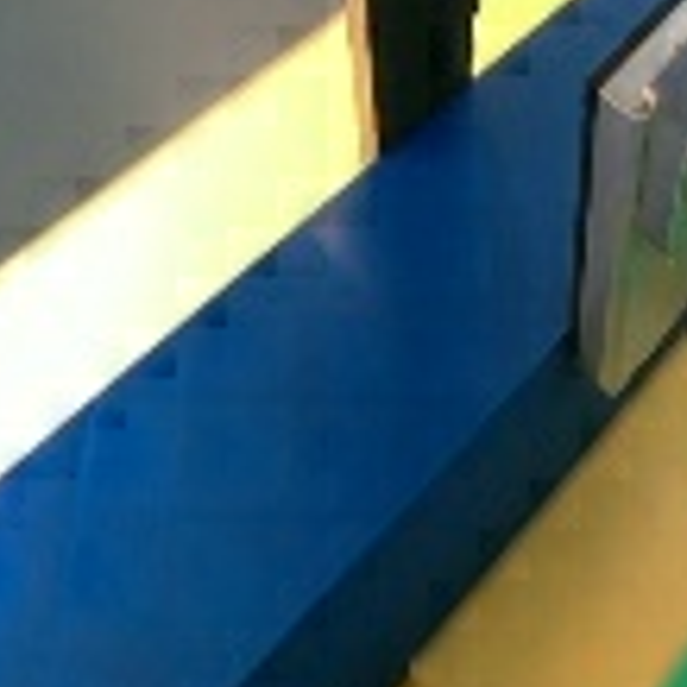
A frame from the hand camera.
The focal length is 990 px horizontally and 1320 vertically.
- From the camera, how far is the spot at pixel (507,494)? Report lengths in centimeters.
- In camera coordinates, the spot at pixel (507,494) has a depth of 14.0 cm.
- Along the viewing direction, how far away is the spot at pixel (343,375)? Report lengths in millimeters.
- Seen from the camera, the spot at pixel (343,375) lies at a depth of 129 mm.
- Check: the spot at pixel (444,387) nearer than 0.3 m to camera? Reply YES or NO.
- YES
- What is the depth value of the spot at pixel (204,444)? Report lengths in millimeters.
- The z-distance from the camera to the spot at pixel (204,444) is 125 mm.
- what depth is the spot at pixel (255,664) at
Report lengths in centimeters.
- The camera is separated from the spot at pixel (255,664) by 10.9 cm.
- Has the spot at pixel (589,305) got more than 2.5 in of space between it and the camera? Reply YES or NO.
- YES
